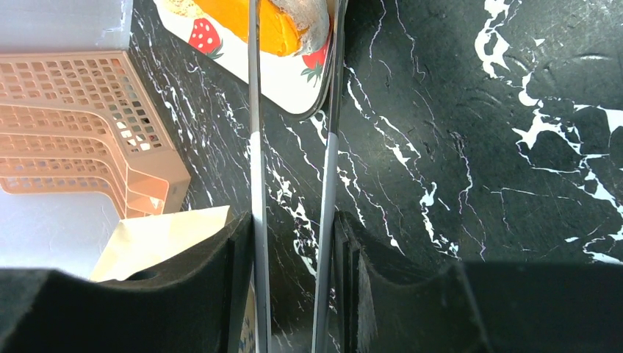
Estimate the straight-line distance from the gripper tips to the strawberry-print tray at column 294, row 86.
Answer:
Approximately 180 mm.
